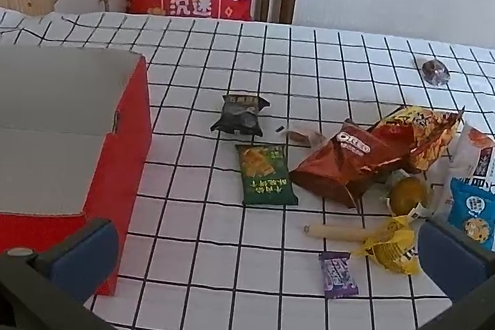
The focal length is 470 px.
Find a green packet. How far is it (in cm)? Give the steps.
Location: (265, 174)
Opposite edges: (241, 178), (289, 172)
Size in the image = √((289 − 241)² + (178 − 172)²) = 48 px
True size ≈ 4.8 cm
Distance from the camera = focal length × true size / size in the image = 470 × 4.8 / 48 = 47.0 cm
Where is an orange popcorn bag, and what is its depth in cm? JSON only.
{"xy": [421, 132], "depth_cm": 45.1}
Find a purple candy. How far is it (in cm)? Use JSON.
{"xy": [338, 275], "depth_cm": 37.3}
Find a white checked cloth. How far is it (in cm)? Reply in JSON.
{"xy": [337, 63], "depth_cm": 65.6}
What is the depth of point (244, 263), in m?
0.388
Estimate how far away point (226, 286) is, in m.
0.367
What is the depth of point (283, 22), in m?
1.301
